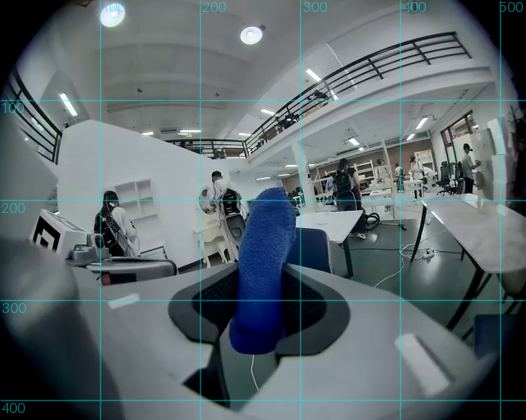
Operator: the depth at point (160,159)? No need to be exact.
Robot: about 6 ft
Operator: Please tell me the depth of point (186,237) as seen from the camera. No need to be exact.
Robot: about 7 ft
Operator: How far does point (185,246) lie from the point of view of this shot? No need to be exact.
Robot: about 7 ft
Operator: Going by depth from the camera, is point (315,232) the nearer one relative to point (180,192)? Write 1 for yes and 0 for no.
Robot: 1
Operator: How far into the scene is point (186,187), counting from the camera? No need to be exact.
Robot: about 8 ft
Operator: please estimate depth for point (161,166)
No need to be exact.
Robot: about 7 ft
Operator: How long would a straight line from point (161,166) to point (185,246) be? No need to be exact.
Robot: about 5 ft
